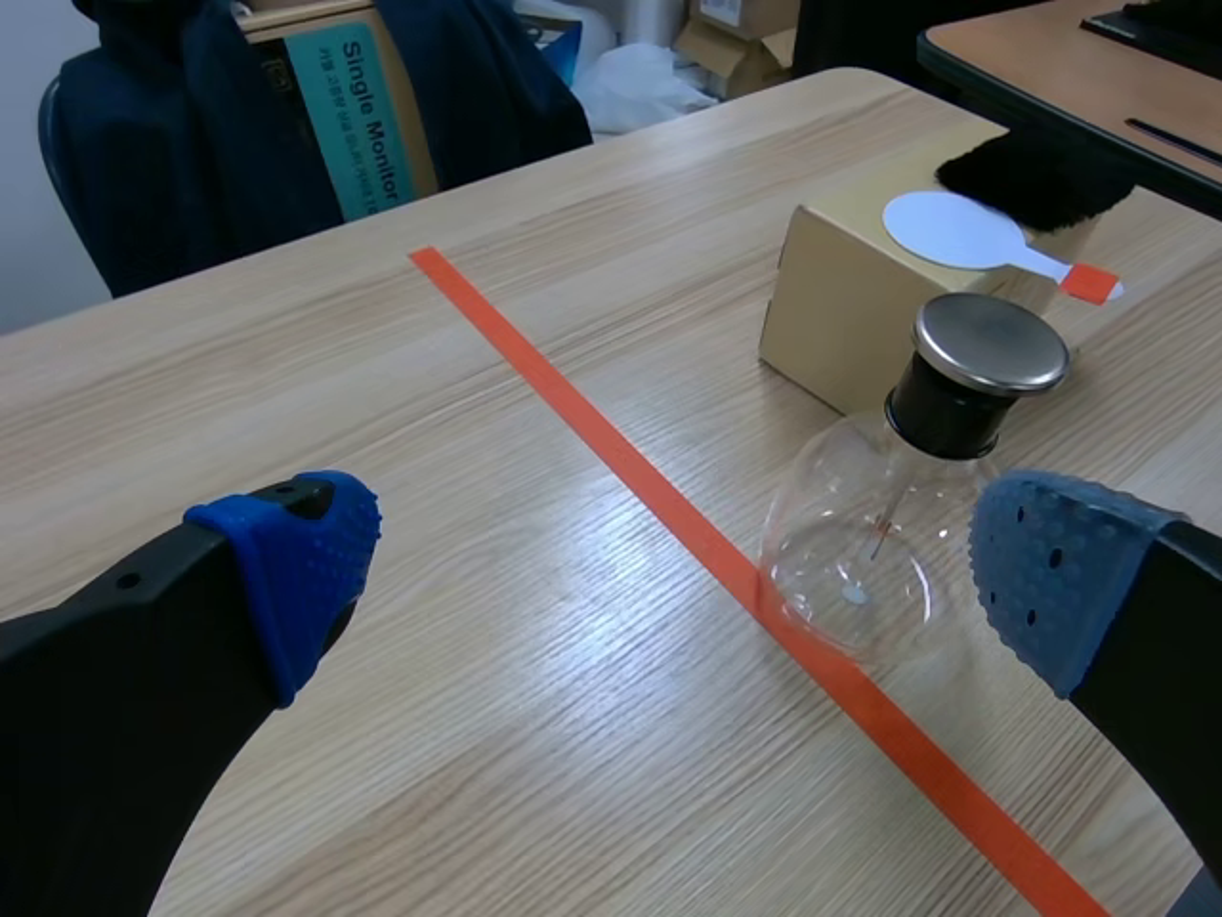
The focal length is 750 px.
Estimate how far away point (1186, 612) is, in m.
0.074
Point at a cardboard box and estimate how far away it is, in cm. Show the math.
Location: (329, 56)
Opposite edges: (298, 122), (403, 67)
Apparent span = sqrt((403 - 298)^2 + (122 - 67)^2) = 119 px
Actual span: about 9.2 cm
Distance from the camera = focal length * actual span / apparent span = 750 * 9.2 / 119 = 58.0 cm
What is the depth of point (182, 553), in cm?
7.9
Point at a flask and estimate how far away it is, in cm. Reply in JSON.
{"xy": [863, 558], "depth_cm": 31.7}
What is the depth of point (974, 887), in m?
0.275
